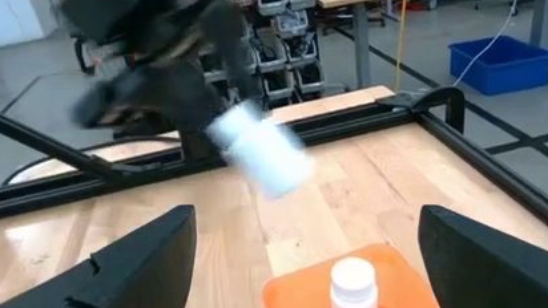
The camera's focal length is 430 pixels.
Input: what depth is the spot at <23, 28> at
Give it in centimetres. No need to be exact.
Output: It's roughly 515 centimetres from the lens.
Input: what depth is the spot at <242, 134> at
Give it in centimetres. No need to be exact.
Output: It's roughly 29 centimetres from the lens.
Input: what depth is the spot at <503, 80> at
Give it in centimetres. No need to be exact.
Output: It's roughly 269 centimetres from the lens.
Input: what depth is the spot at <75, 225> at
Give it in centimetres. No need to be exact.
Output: It's roughly 61 centimetres from the lens.
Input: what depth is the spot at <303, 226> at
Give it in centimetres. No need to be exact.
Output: It's roughly 54 centimetres from the lens.
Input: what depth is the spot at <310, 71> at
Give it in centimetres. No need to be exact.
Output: It's roughly 253 centimetres from the lens.
